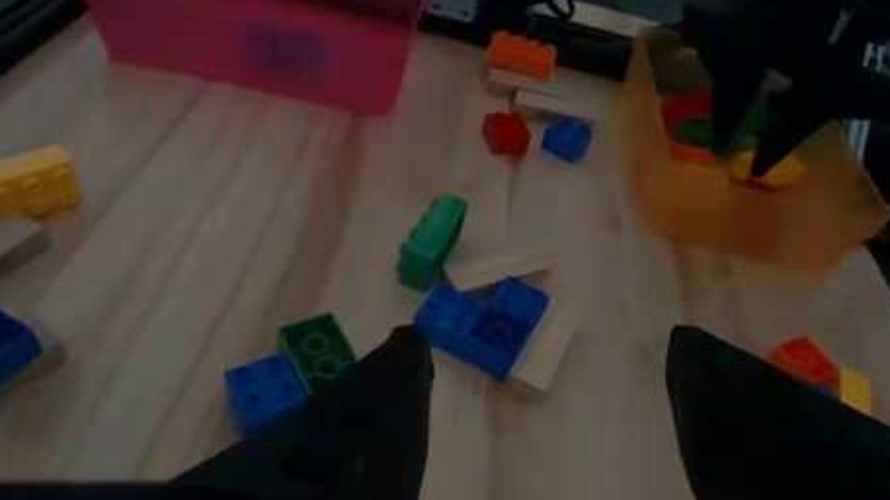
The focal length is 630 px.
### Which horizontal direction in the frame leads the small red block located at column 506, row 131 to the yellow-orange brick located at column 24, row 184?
left

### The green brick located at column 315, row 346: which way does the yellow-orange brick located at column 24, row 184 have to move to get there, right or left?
right

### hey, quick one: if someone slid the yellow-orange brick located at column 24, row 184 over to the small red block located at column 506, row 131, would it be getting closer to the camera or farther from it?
farther

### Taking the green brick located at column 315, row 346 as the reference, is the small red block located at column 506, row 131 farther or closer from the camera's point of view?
farther

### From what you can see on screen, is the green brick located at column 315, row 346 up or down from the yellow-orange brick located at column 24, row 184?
down

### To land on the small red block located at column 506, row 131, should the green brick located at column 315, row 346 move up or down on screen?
up

